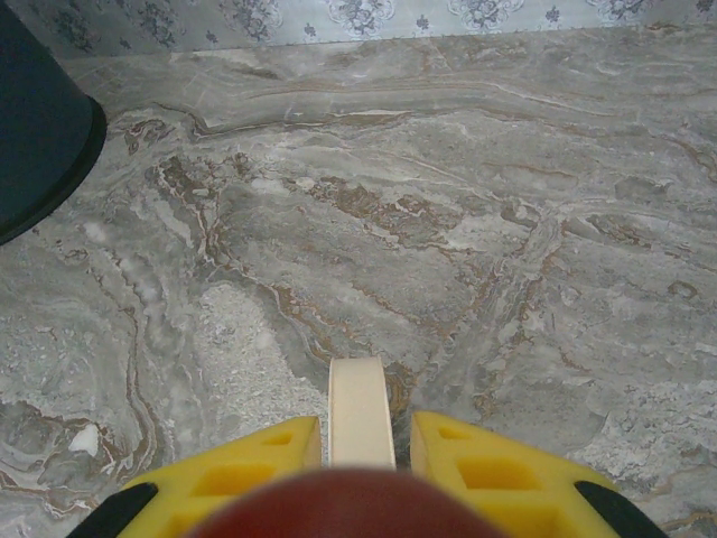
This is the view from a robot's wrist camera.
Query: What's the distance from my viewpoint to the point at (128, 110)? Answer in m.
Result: 0.459
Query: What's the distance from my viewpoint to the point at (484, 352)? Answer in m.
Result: 0.257
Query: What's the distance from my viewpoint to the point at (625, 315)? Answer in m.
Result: 0.253
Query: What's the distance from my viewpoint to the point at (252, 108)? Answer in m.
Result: 0.421
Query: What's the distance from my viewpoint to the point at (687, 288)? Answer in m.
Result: 0.255
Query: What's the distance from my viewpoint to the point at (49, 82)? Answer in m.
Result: 0.392
